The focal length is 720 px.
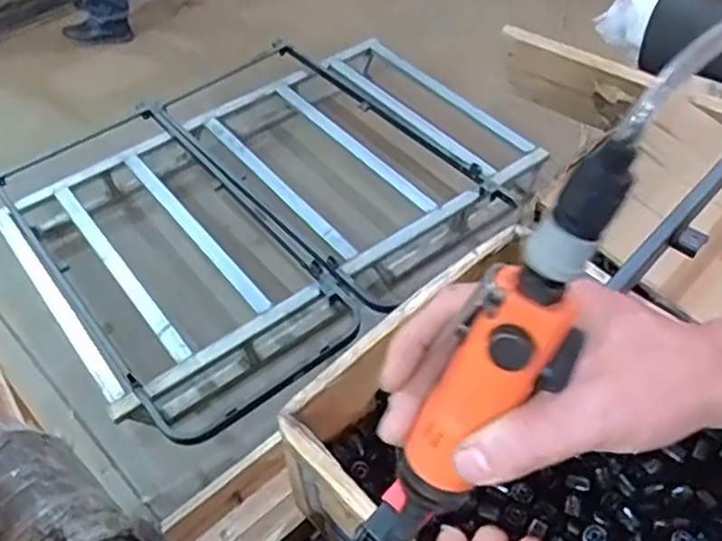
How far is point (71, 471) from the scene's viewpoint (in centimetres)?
61.2

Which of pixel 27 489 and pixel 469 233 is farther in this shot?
pixel 469 233

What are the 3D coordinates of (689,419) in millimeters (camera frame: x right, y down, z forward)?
(142, 64, 309)

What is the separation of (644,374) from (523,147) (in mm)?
1820

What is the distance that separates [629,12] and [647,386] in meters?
0.947

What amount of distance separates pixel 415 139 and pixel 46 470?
1.655 metres

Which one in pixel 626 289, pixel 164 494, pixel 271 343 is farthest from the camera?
pixel 271 343

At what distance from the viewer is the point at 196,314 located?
6.034 feet

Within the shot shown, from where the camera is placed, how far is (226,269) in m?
1.733

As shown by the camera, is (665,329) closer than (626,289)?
Yes

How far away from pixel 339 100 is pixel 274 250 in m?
0.618

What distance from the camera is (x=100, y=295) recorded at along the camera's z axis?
6.014ft

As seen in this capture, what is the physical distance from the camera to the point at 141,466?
1516 millimetres

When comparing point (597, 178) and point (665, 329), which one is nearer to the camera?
point (597, 178)

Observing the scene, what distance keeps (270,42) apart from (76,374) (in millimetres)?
1297

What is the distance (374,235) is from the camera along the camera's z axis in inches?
78.72

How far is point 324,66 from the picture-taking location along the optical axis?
2.309 m

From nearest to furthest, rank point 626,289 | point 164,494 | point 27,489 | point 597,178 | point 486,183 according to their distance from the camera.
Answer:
point 597,178 → point 27,489 → point 626,289 → point 164,494 → point 486,183

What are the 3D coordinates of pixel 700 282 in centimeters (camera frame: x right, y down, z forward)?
(36.2, 1.3, 76.2)

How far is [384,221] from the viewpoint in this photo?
6.545 ft

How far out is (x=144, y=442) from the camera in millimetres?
1528

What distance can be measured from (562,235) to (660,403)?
9.1 cm

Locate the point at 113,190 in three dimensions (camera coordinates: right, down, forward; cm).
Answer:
(-71.3, -23.1, 206.3)
